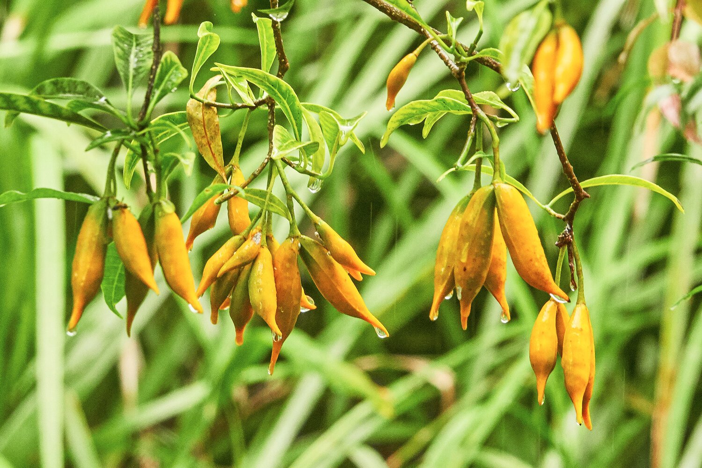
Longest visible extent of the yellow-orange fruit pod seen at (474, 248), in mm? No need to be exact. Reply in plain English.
The longest visible dimension of the yellow-orange fruit pod seen at (474, 248) is 51 mm.
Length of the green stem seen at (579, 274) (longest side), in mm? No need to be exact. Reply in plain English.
The length of the green stem seen at (579, 274) is about 25 mm.
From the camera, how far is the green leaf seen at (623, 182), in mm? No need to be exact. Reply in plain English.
From the look of it, the green leaf seen at (623, 182) is 399 mm from the camera.
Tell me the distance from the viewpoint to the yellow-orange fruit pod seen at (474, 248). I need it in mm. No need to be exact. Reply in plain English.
The distance between the lens and the yellow-orange fruit pod seen at (474, 248) is 362 mm.
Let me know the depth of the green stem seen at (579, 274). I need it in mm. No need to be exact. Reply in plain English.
The range from the camera to the green stem seen at (579, 274) is 393 mm.
